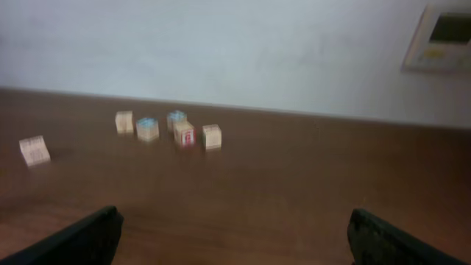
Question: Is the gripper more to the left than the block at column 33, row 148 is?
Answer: no

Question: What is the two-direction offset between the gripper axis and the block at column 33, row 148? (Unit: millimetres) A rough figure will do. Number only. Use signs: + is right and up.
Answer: [-319, -109]

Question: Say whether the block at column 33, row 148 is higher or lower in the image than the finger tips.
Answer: higher

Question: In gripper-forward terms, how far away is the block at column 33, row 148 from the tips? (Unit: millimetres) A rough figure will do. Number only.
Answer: 256

